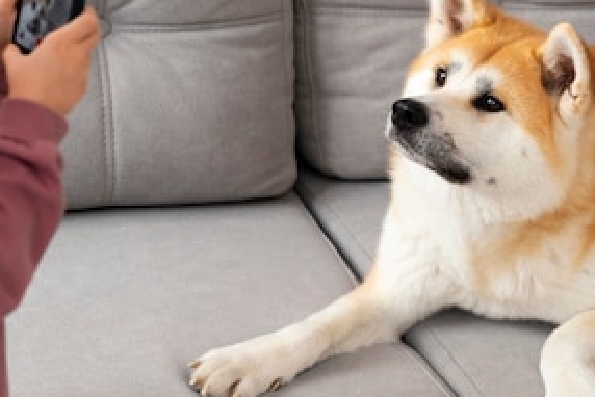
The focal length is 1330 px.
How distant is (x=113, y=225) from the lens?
1919mm

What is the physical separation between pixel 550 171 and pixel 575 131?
0.06 m

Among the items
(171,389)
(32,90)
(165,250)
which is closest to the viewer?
(32,90)

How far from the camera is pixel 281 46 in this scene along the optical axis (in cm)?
202

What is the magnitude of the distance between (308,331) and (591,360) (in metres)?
0.34

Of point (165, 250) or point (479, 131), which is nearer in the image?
point (479, 131)

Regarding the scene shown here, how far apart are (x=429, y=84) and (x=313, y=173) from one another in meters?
0.54

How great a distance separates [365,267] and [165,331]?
0.37 meters

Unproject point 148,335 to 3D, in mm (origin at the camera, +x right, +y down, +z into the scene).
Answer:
(-179, 166, 1598)

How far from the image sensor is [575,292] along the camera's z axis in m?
1.67

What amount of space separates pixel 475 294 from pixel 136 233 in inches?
19.9

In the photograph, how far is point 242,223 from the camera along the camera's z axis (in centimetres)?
195

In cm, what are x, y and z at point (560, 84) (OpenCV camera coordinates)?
(31, -14, 158)

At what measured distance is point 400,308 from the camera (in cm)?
168

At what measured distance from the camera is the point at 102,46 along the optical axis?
193 cm

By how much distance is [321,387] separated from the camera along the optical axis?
153 centimetres

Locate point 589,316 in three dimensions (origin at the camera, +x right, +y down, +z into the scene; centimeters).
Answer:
(36, 15, 164)

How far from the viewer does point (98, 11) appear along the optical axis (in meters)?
1.92

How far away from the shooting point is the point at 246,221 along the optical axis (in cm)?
196

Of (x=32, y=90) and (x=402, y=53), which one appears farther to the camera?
(x=402, y=53)

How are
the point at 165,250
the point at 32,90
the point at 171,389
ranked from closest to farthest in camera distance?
the point at 32,90, the point at 171,389, the point at 165,250

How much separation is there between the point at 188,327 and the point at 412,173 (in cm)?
34
